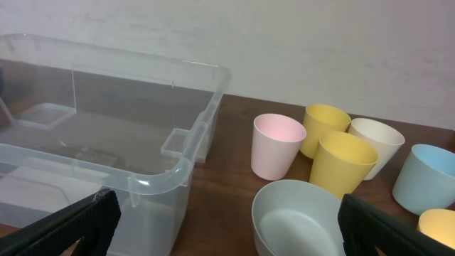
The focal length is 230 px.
Q: From the camera's view, does the yellow bowl near (436, 220) sit to the right or to the left of the white bowl near (294, 212)?
A: right
Q: In the direction the gripper is pointing, would moving 0.3 m leave the fingertips short of the yellow bowl near (436, 220)?
A: nope
